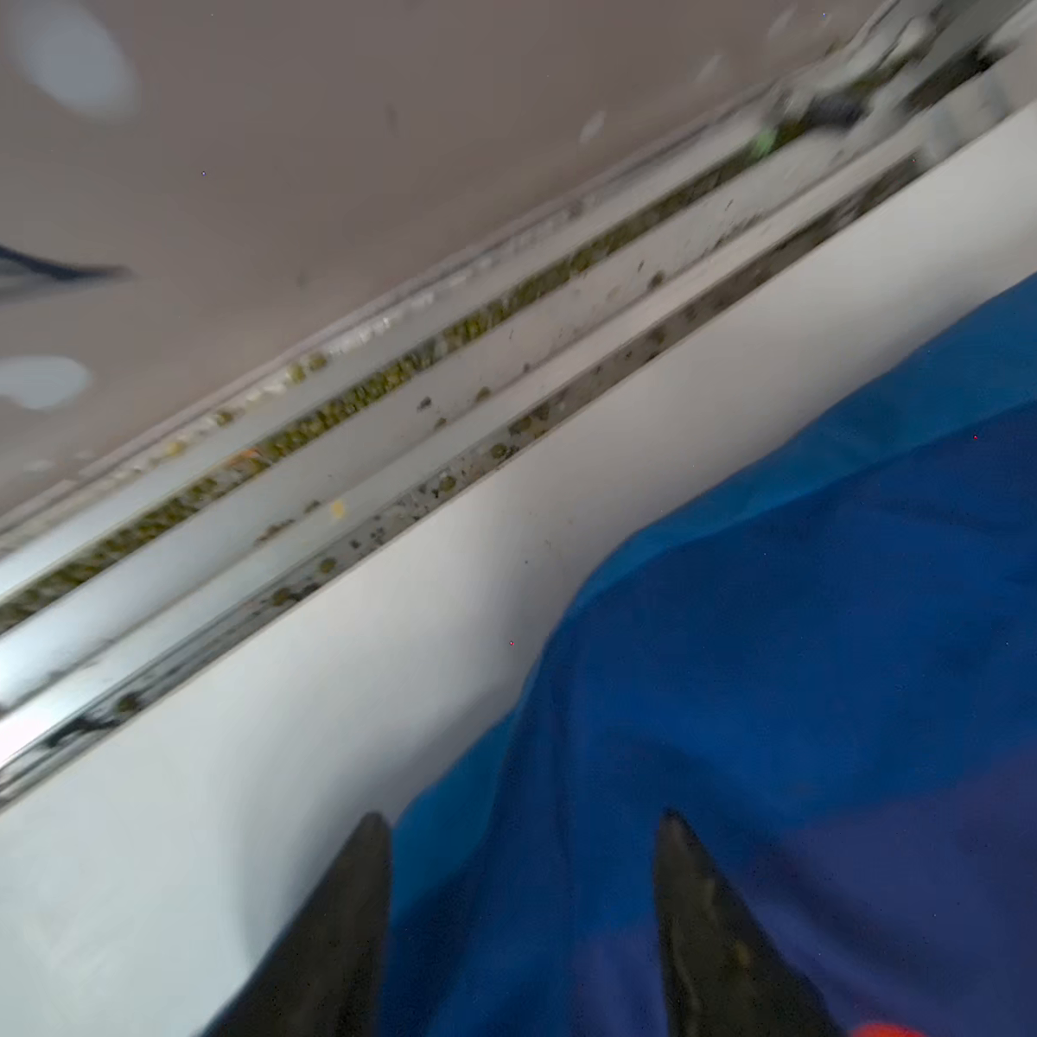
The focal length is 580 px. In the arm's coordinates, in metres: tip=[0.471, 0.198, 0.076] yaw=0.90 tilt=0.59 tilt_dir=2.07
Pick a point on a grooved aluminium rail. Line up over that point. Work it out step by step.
Grooved aluminium rail: at (321, 467)
Going straight down, the gripper lands at: (452, 729)
Error right in the picture ≈ -0.037 m
Error up in the picture ≈ 0.070 m
Picture right, in the arm's axes = (cos(yaw), sin(yaw)) = (cos(0.90), sin(0.90)) = (0.622, 0.783)
Picture up, in the arm's axes = (-sin(yaw), cos(yaw)) = (-0.783, 0.622)
Move = error right × picture right + error up × picture up = -0.037 × (0.622, 0.783) + 0.070 × (-0.783, 0.622) = (-0.078, 0.015) m
Target = tip + move = (0.471, 0.198) + (-0.078, 0.015) = (0.393, 0.213) m
Distance to move = √((-0.078)² + 0.015²) = 0.079 m
Lined up before moving (within 0.02 m)? 0.079 ≥ 0.02, so no
